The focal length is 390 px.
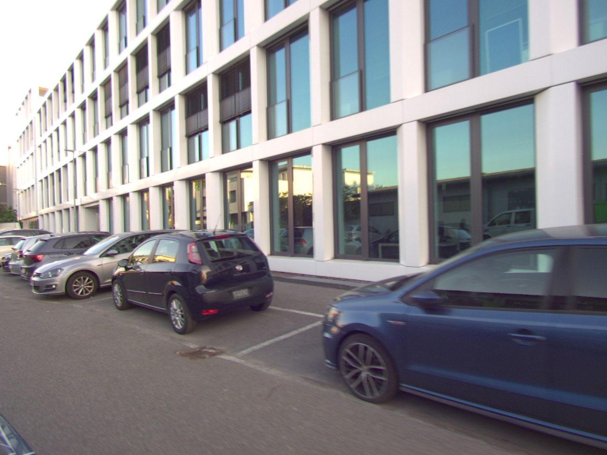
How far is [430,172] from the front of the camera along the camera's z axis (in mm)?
8025

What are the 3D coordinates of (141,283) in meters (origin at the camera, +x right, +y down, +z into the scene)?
(-2.77, 0.93, 6.66)

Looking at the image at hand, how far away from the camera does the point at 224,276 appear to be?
18.8 feet

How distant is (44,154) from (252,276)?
4070cm

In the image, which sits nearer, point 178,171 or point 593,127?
point 593,127

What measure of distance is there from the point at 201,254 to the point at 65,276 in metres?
4.81

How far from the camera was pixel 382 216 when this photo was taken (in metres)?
29.5

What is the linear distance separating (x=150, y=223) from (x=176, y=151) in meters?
4.12

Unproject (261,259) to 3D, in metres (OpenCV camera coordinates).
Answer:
(-0.68, 0.50, 6.33)

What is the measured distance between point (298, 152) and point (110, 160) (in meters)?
17.9

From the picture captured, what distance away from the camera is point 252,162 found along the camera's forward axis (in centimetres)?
1194

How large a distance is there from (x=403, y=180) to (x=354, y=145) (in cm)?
198

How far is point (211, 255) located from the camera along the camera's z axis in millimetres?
6052

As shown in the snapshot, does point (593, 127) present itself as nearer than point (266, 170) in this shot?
Yes

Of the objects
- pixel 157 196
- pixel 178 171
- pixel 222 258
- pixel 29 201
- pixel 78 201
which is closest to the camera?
pixel 222 258

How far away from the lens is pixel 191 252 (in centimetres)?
586

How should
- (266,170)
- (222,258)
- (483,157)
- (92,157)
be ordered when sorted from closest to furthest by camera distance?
(222,258)
(483,157)
(266,170)
(92,157)

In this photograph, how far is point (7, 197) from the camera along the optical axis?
238 ft

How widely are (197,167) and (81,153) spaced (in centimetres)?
1709

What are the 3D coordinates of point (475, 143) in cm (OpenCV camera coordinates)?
(325, -153, 731)

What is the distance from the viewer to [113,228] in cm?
2424

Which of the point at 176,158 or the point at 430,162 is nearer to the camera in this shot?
the point at 430,162

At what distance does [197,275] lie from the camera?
18.2 feet
